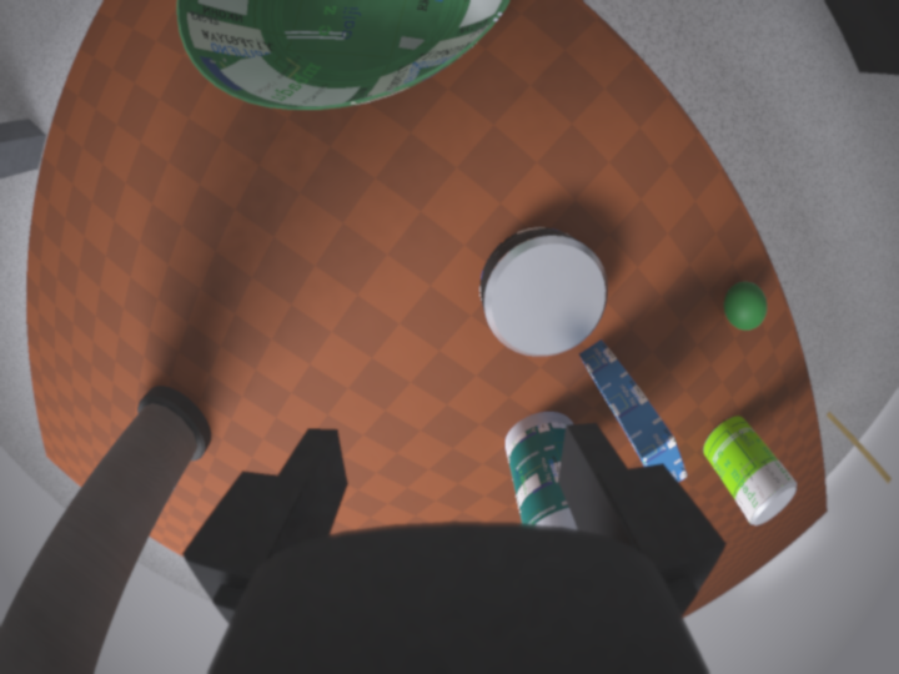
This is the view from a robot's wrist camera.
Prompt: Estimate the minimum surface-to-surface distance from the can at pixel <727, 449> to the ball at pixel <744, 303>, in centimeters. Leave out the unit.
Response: 14.2

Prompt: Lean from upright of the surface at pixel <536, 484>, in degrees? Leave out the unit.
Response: 0

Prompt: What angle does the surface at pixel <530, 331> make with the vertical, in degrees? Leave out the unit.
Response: 90

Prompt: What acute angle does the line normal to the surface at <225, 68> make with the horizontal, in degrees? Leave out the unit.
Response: 18

